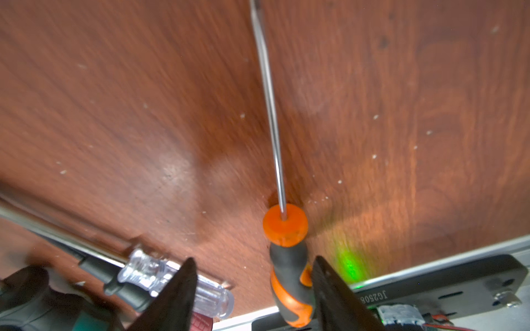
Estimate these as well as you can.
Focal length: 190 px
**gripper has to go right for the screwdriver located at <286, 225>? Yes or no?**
Yes.

